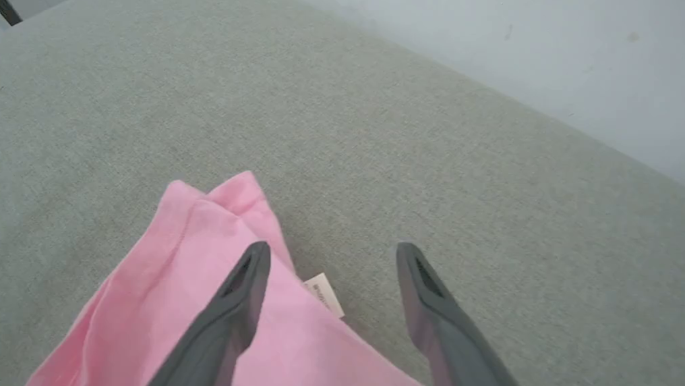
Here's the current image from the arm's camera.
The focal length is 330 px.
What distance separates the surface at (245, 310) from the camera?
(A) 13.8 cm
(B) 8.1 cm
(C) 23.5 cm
(B) 8.1 cm
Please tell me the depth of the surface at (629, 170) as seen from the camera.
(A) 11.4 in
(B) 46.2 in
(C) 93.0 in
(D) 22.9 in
(A) 11.4 in
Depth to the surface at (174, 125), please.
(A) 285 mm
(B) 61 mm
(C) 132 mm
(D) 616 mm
(A) 285 mm
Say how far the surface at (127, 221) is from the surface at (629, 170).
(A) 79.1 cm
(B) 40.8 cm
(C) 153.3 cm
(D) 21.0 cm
(B) 40.8 cm
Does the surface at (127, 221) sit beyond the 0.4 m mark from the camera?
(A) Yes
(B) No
(B) No
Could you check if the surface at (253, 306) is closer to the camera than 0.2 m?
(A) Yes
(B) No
(A) Yes
